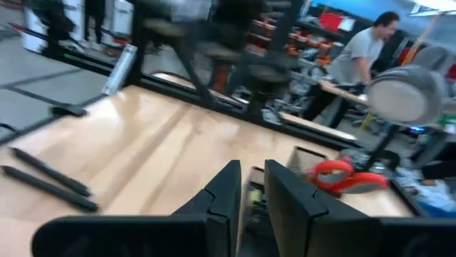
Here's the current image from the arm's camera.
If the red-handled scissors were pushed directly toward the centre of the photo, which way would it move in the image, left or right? left
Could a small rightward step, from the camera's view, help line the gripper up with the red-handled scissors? yes
